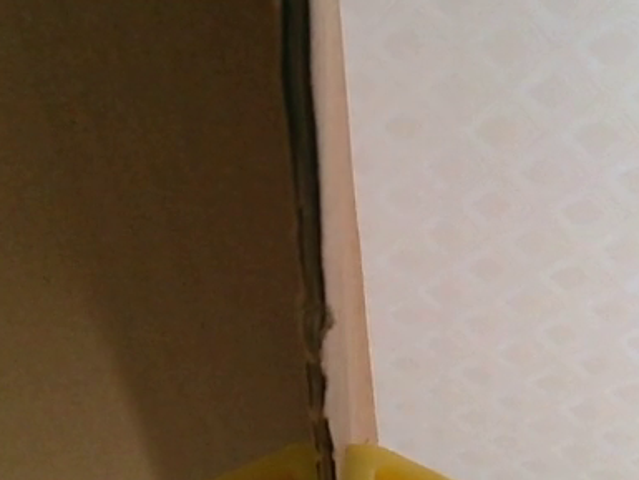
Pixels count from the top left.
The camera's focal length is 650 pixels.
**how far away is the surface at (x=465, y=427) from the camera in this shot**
roughly 67.5 cm

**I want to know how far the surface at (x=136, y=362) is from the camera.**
roughly 11.6 cm

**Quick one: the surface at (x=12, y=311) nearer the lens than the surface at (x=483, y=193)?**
yes

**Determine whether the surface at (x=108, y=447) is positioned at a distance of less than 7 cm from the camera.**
no

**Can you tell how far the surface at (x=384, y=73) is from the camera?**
roughly 49.2 cm

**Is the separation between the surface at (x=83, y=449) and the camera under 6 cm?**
no

